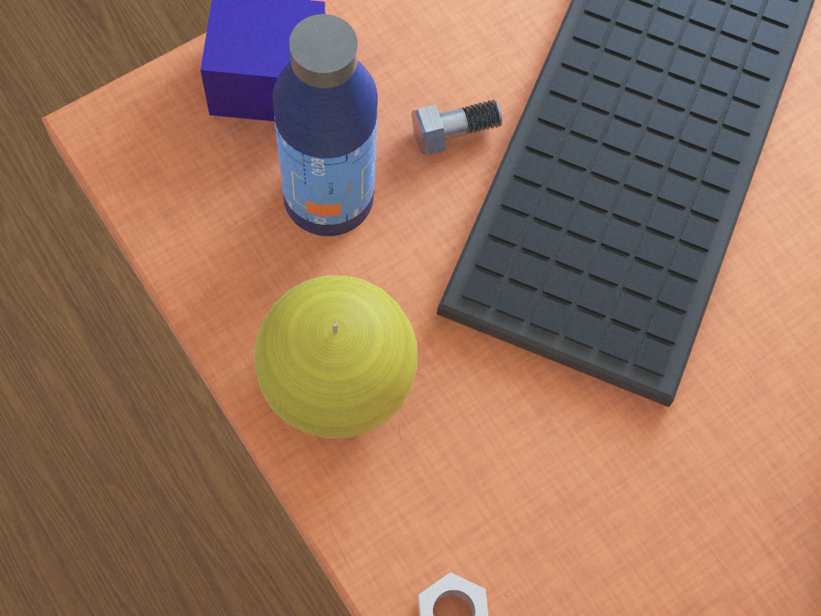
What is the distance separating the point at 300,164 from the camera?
0.637 meters

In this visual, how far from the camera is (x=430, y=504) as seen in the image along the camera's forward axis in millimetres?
659

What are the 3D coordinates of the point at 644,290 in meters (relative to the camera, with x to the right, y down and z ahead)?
(0.122, -0.009, 0.687)

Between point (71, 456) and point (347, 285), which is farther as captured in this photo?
point (71, 456)

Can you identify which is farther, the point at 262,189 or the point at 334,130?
the point at 262,189

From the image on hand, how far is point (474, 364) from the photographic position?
68.6 cm

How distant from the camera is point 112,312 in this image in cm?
140.8

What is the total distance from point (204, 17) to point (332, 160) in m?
0.979

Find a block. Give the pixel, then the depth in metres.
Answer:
(248,53), 0.692 metres

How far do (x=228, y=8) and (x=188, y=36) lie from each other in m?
0.863

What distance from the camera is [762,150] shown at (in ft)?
2.380

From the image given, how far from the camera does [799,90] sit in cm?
75.4

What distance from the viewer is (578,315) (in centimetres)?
68.0

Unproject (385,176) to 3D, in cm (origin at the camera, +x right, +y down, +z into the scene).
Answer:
(-1.4, -7.3, 72.3)

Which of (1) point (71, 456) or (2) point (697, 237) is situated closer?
(2) point (697, 237)

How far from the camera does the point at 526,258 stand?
2.265ft

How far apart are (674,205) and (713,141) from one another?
46 millimetres

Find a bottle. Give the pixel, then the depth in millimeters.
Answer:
[325, 128], 604 millimeters

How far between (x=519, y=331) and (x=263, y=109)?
7.39 inches
